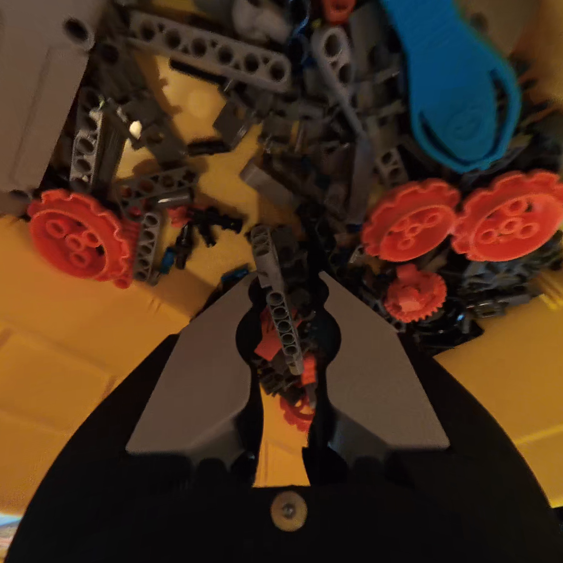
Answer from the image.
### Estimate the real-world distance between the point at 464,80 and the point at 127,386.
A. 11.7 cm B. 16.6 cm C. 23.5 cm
A

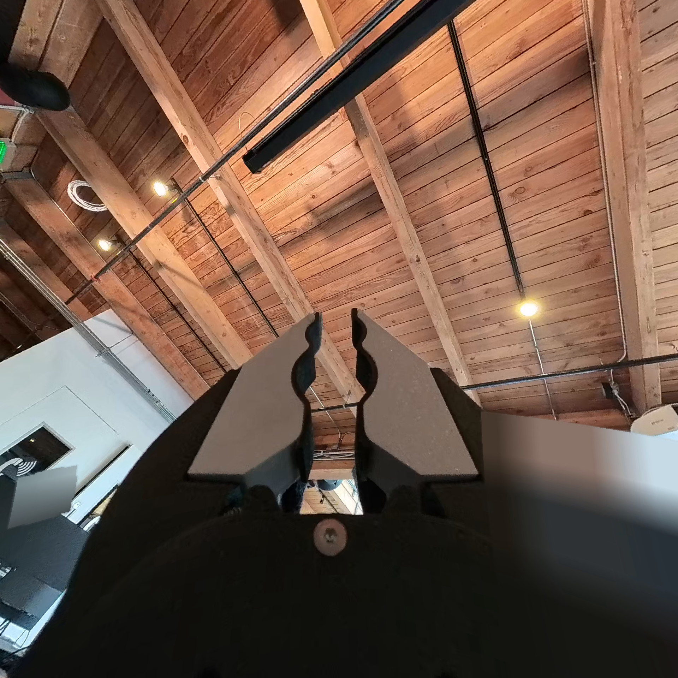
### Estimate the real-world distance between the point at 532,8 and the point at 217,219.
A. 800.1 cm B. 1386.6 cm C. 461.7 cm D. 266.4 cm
D

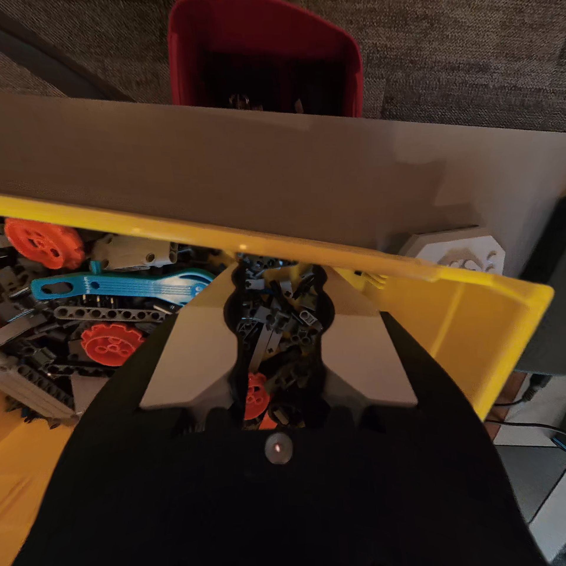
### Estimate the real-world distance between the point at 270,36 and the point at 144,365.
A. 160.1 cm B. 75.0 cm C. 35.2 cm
B

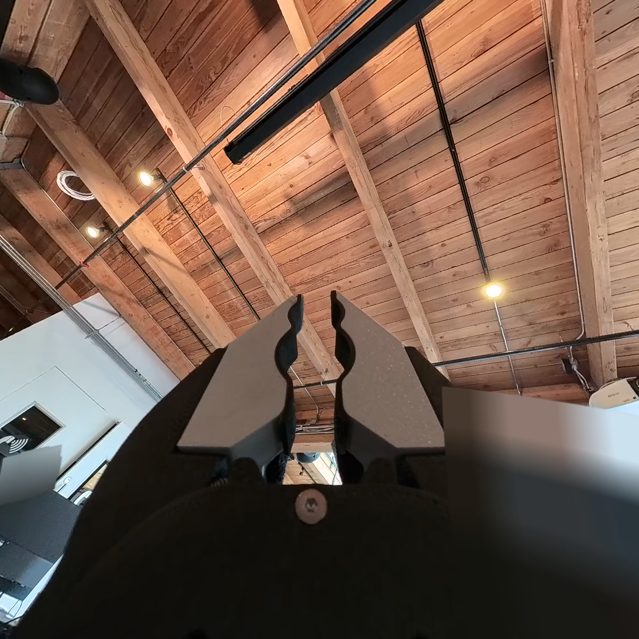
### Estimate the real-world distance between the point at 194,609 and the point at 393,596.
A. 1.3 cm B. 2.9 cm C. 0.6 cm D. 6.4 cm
B

